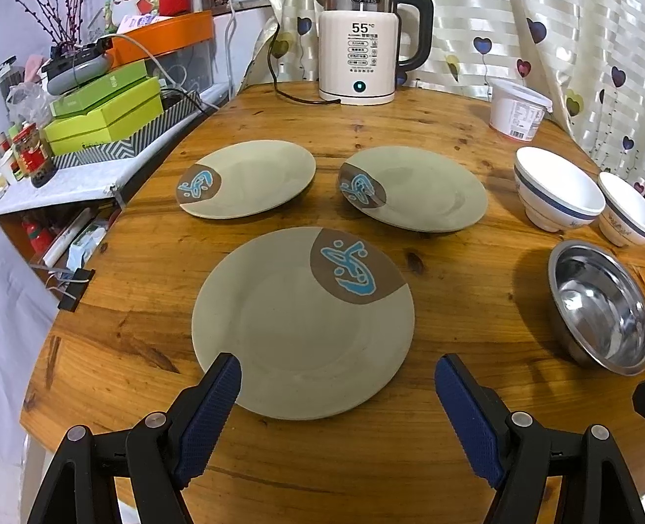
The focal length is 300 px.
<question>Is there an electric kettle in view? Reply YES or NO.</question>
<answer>YES</answer>
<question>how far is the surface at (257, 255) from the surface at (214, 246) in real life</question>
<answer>Estimated: 53 mm.</answer>
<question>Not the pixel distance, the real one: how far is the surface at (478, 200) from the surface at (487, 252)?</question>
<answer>~56 mm</answer>
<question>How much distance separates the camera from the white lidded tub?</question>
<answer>It's 371 mm away.</answer>
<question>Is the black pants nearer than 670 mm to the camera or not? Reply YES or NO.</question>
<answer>I can't find the black pants in this picture.</answer>
